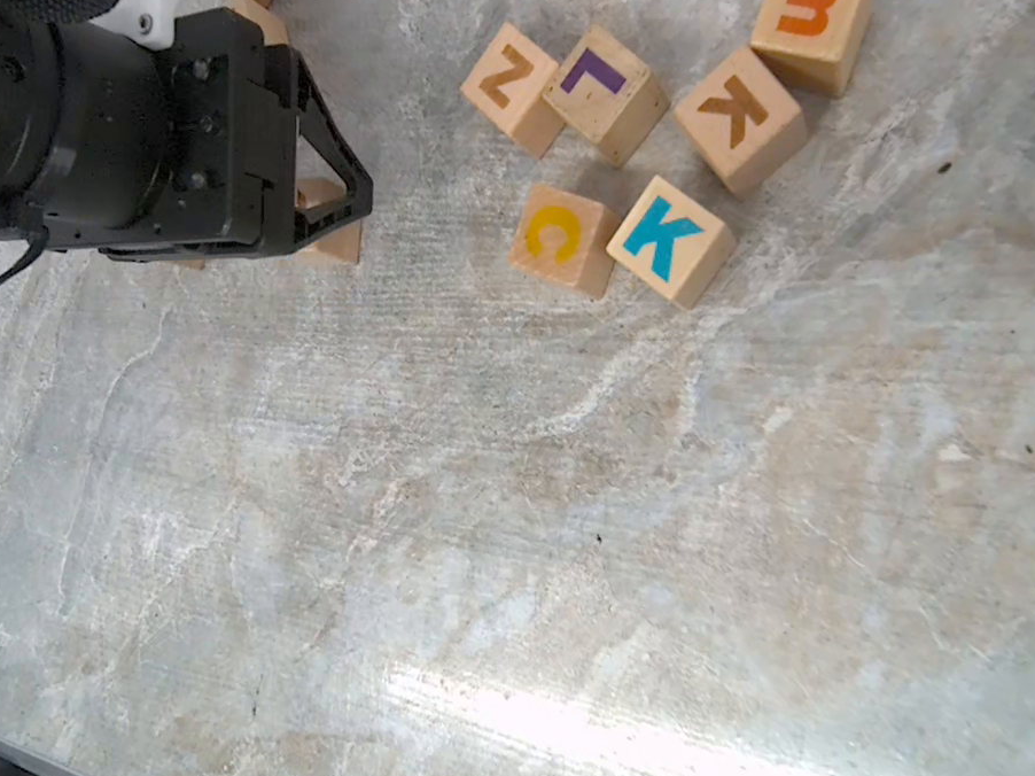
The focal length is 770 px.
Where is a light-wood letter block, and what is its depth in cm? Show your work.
Location: (675, 242)
Edges: (629, 213), (715, 273)
Apparent size = √((715 − 629)² + (273 − 213)²) = 105 px
Actual size ≈ 3.5 cm
Distance = focal length × actual size / apparent size = 770 × 3.5 / 105 = 25.7 cm
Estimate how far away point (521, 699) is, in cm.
30.4
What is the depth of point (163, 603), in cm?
38.5
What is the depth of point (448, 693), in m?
0.318
